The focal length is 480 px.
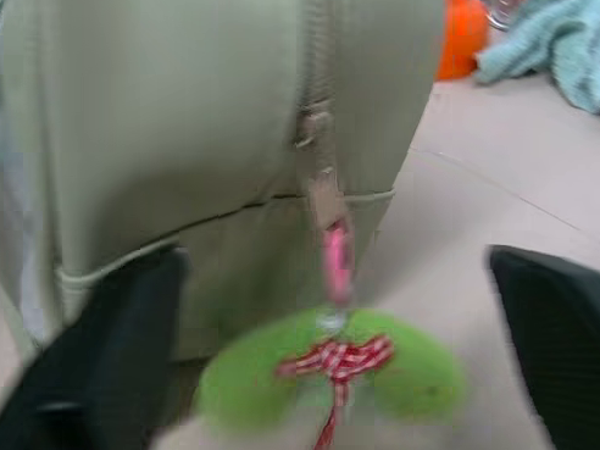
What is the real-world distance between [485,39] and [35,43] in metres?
0.374

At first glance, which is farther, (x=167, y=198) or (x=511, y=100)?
(x=511, y=100)

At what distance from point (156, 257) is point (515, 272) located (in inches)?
2.69

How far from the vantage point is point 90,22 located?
0.253 ft

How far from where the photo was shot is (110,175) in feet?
0.277

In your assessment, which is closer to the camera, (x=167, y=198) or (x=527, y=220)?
(x=167, y=198)

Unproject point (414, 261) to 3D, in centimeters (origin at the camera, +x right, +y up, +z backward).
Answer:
(5.4, -1.7, -23.1)

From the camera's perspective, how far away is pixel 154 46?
0.083m

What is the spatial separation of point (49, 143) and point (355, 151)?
69 millimetres

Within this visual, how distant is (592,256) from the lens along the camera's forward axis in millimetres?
244

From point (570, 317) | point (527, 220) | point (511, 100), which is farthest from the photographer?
point (511, 100)

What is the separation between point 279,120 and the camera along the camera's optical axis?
0.093 m

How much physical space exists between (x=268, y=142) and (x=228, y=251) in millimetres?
35

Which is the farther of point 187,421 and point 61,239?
point 187,421

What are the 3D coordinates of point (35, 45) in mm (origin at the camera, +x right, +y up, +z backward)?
(-43, 29, -76)

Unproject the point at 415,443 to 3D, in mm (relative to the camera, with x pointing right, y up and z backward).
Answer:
(37, -71, -158)

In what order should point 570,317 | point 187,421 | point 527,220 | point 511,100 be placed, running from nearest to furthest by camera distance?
point 570,317 → point 187,421 → point 527,220 → point 511,100

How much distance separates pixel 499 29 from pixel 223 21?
397 mm

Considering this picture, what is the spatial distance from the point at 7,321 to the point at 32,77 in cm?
14.4

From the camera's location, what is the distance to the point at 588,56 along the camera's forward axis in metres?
0.353

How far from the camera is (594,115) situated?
34.8 centimetres

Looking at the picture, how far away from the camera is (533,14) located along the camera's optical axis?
0.394 meters

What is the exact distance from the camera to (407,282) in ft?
0.722
